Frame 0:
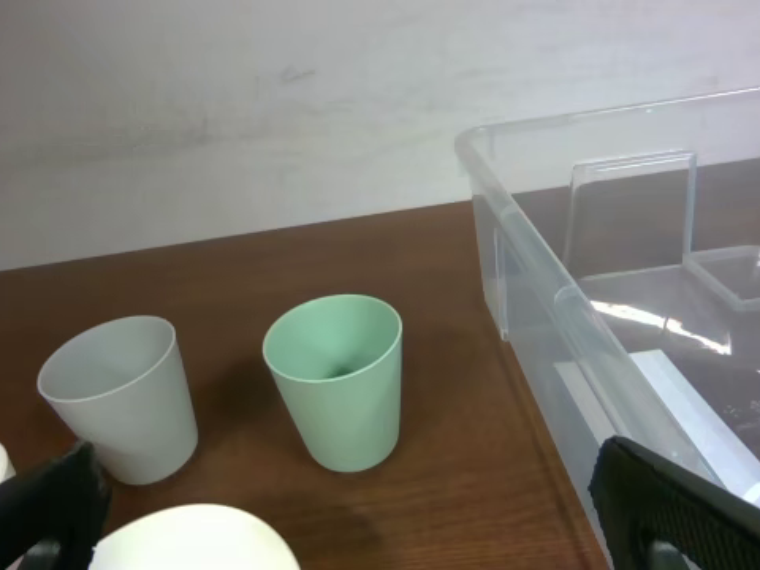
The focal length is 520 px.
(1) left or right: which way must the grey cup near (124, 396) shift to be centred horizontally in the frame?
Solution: Right
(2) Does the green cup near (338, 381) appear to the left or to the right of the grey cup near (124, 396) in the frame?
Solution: Right
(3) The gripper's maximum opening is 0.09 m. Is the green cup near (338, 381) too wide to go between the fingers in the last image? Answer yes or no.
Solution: No
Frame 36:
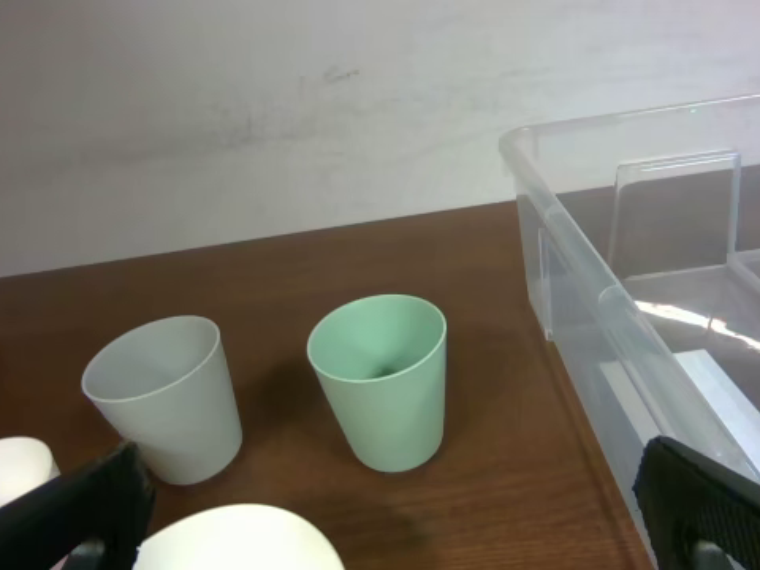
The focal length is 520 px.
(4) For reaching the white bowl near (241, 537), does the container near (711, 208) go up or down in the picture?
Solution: Down
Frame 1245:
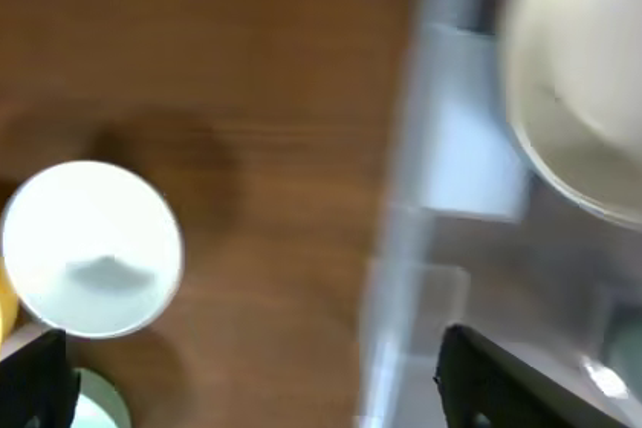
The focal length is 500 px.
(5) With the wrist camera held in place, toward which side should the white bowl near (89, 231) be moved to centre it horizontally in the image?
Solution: Right
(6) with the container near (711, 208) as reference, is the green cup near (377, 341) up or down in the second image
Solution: Down
